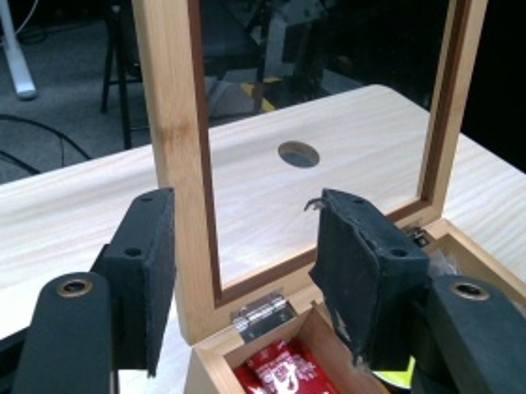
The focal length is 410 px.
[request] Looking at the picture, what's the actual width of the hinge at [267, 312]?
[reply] Somewhere near 17 millimeters.
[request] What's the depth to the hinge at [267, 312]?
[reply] It's 242 millimeters away.
